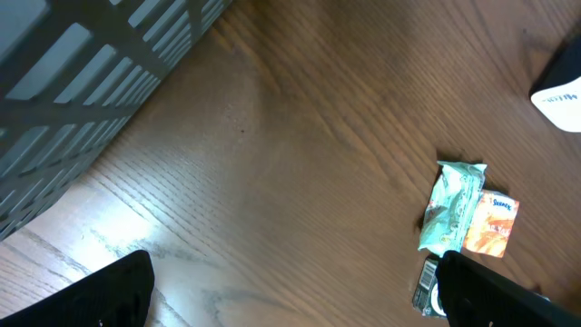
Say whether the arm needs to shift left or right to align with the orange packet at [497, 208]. right
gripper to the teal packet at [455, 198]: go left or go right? right
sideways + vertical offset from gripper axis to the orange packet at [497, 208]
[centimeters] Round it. right: 24, down: 13
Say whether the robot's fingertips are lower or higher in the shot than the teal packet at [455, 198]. lower
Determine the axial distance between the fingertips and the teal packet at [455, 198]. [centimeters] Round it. 21
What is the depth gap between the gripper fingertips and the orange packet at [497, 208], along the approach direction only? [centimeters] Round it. 22
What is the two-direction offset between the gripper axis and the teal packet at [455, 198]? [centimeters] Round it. right: 18, down: 11
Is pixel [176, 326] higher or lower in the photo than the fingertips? lower
